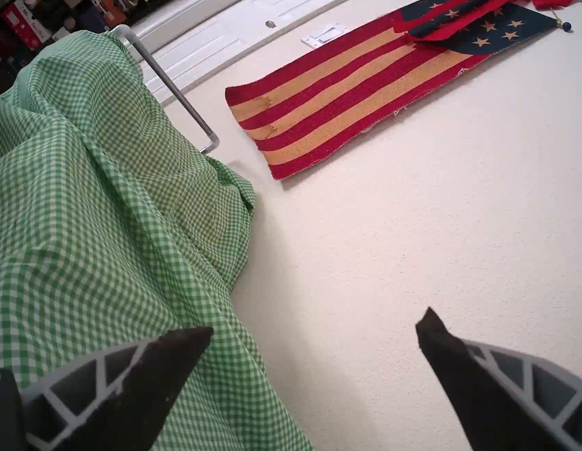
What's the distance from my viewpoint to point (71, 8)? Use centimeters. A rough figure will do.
156
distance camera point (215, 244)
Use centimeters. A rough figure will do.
46
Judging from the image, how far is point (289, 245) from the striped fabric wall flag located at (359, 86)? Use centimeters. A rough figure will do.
39
